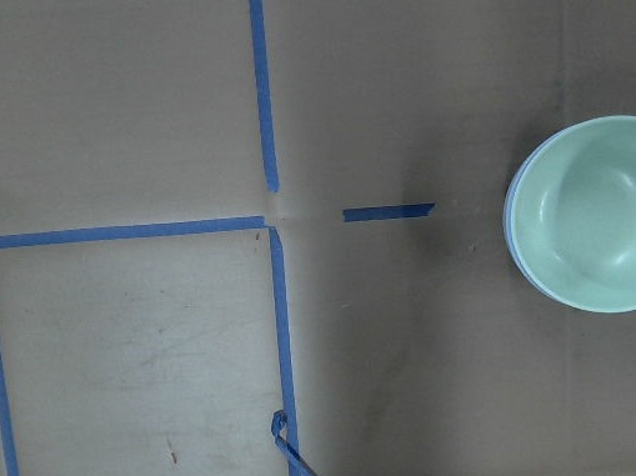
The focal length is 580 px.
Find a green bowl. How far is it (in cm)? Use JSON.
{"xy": [615, 214], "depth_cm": 45.9}
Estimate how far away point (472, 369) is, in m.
0.49
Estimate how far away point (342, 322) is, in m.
0.48
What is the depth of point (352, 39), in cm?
44.9
